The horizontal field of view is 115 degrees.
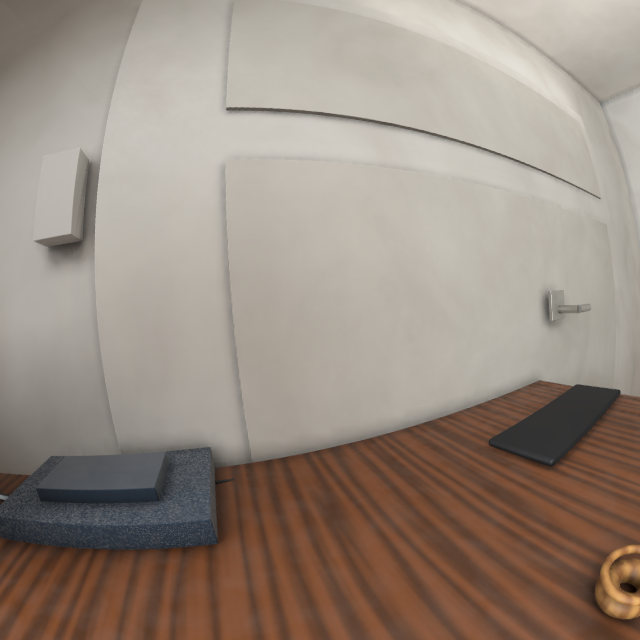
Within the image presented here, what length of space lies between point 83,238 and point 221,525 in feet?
2.072

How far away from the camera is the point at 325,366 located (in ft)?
2.150

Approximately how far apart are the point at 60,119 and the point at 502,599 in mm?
1196

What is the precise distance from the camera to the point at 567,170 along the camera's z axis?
1004 millimetres

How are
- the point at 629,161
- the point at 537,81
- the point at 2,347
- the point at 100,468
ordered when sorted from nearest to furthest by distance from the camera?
the point at 100,468 → the point at 2,347 → the point at 537,81 → the point at 629,161

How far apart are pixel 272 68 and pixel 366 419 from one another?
872 mm

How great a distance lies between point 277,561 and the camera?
12.32 inches

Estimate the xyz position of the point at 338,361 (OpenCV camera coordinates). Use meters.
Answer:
(0.039, 0.087, 0.664)

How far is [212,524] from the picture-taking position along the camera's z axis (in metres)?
0.343

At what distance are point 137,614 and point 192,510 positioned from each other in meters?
0.175

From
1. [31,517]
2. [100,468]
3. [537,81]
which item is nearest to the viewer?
[31,517]

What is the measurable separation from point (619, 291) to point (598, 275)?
563 millimetres

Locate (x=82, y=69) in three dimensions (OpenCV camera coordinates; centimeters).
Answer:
(-65.0, -68.6, 50.1)

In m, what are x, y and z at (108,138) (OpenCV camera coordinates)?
(-0.462, -0.396, 0.508)

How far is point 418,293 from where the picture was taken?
28.59 inches

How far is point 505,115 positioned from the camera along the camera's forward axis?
0.867 meters

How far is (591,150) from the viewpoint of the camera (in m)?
1.162

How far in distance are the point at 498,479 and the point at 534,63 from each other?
6.914 feet

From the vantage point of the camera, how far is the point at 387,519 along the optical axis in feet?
1.260

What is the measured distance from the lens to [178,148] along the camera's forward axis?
56.2cm

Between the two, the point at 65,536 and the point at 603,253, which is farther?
the point at 603,253

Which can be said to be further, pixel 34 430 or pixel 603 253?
pixel 603 253

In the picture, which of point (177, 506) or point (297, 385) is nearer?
point (177, 506)
